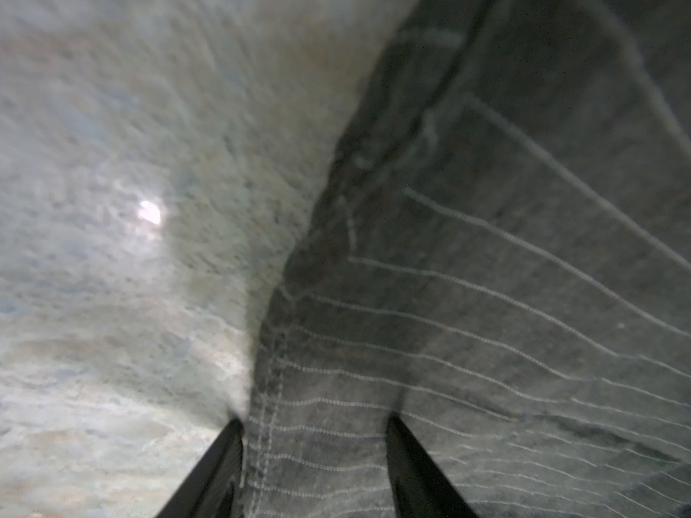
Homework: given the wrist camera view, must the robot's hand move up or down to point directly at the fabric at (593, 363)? In the picture, up.
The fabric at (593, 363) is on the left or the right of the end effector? That's right.
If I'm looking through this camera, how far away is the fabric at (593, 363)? Estimated at 8.7 cm.
